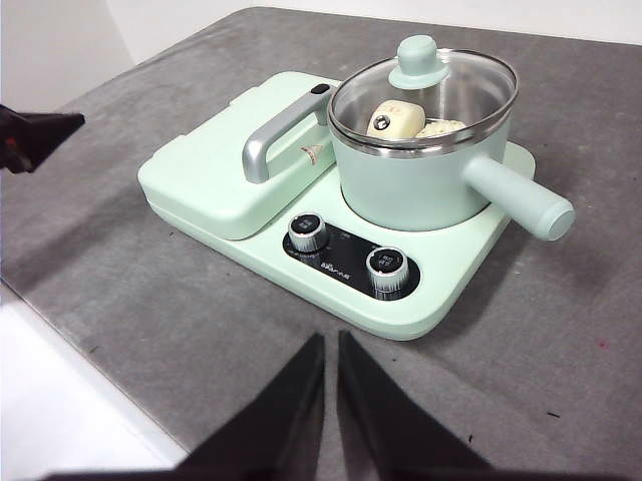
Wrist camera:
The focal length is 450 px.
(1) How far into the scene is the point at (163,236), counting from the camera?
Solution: 53.5 centimeters
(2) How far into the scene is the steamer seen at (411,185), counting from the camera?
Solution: 36.2 centimeters
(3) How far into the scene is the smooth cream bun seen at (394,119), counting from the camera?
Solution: 39.0 centimeters
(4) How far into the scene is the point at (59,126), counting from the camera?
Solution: 46.4 centimeters
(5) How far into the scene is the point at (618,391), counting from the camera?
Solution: 33.0 centimeters
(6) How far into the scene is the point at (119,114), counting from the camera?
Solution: 78.2 centimeters
